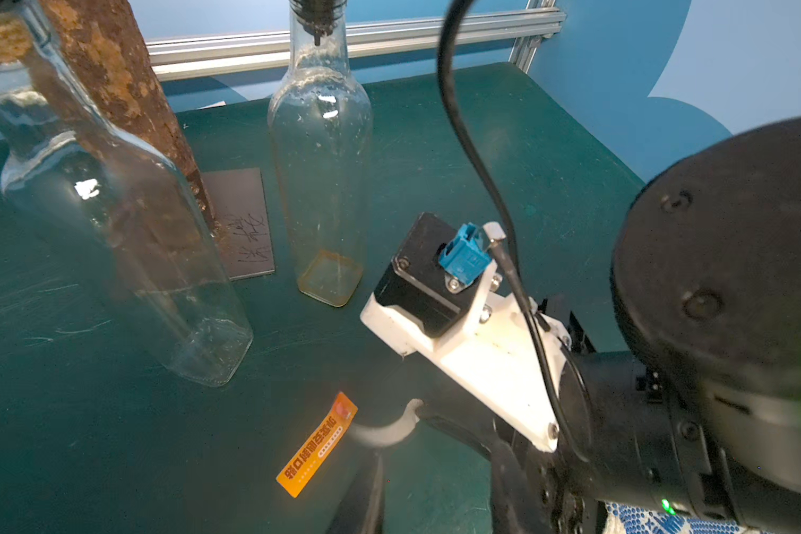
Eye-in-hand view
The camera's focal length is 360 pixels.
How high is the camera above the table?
0.326 meters.
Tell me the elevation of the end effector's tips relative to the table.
0.221 meters.
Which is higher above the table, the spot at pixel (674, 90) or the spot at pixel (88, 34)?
The spot at pixel (88, 34).
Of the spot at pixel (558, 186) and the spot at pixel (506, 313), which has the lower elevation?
The spot at pixel (558, 186).
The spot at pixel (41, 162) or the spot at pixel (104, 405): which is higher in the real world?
The spot at pixel (41, 162).
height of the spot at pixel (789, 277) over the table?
0.279 meters.
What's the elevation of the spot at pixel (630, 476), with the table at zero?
0.186 meters.
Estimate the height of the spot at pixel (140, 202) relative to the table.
0.183 meters.
